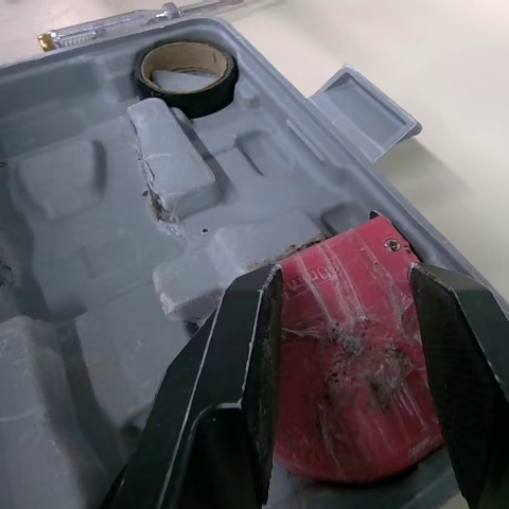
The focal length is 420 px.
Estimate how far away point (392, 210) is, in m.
0.124
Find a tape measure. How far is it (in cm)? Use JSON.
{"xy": [355, 370], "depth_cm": 9.4}
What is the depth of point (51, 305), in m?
0.116
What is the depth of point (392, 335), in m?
0.098
